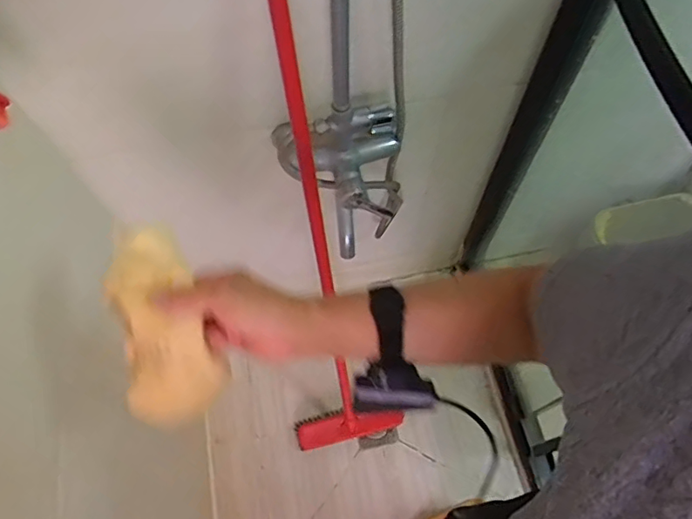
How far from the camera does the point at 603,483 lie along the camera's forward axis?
0.804 ft

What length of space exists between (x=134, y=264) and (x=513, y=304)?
31.2 centimetres

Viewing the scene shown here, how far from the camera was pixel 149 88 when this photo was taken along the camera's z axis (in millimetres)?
762

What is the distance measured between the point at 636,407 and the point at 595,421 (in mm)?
33

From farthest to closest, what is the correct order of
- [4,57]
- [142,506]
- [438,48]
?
[142,506]
[438,48]
[4,57]

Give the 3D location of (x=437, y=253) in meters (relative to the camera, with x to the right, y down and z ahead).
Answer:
(0.243, -0.015, 1.408)

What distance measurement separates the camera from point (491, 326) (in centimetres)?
43.0

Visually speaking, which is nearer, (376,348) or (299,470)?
(376,348)

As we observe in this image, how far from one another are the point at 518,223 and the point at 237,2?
937mm

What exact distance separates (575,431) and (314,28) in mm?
606

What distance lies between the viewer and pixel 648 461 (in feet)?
0.755

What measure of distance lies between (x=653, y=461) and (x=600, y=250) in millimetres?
153

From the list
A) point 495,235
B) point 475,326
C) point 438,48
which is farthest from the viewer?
point 495,235

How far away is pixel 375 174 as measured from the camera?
3.347 feet

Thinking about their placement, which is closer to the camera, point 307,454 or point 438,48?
point 438,48

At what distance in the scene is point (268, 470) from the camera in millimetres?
1302

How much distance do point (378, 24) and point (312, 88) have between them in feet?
0.484

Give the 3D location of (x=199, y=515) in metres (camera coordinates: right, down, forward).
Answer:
(-0.340, 0.592, 1.232)

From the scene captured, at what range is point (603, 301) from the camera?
11.91 inches

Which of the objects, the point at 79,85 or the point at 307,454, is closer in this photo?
the point at 79,85

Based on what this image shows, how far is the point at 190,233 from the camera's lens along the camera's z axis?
39.46 inches

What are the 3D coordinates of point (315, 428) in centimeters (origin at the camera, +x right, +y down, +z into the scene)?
(-7.5, 42.5, 133.4)

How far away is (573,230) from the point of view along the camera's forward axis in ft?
4.618
